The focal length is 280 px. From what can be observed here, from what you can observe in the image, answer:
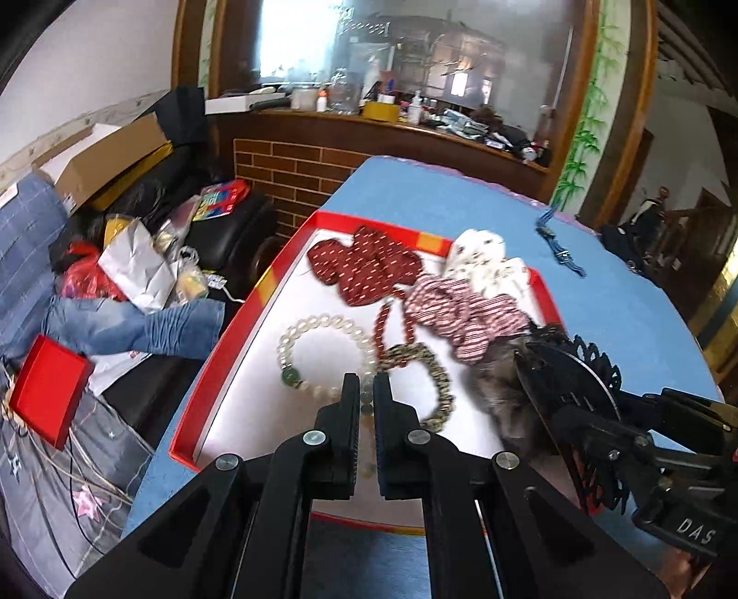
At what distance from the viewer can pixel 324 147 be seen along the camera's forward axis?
2.549 ft

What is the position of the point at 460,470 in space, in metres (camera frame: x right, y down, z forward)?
(0.025, 0.043, 0.063)

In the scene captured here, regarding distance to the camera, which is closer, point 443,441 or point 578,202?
point 443,441

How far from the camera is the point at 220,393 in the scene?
0.15 meters

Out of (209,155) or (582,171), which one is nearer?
(582,171)

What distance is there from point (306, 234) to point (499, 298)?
0.628 feet

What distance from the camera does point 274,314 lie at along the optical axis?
0.21 meters

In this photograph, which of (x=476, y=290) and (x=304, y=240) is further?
(x=304, y=240)

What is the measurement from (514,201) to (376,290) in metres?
0.54

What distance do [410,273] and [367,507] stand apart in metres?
0.20

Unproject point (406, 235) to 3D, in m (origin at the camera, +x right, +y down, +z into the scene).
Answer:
(0.042, -0.077, 0.294)

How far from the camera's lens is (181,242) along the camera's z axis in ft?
2.36

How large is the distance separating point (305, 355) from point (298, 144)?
844mm

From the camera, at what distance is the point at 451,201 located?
478 millimetres

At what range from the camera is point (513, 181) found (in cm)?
72.1

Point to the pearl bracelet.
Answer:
(322, 360)

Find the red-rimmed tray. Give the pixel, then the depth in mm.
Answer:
[276,272], 220 mm

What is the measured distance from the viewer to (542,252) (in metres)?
0.41

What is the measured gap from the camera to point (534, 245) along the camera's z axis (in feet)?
1.37
